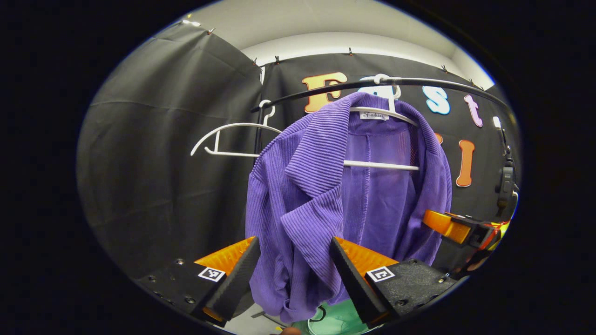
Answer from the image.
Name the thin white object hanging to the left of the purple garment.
It is an empty white clothes hanger.
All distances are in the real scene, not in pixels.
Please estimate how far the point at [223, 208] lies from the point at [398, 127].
683 mm
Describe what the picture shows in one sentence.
A wide-angle gripper camera looks at a purple garment hanging from a dark rail beside an empty white hanger, with colorful letters on a black backdrop.
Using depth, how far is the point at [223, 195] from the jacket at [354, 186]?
565 mm
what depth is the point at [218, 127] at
561 mm
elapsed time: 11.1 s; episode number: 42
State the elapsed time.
11.1 s
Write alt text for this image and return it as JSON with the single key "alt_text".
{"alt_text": "Fisheye view of a purple corduroy jacket on a white hanger, with gripper fingers in the foreground and black curtains behind."}
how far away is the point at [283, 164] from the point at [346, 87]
218 mm
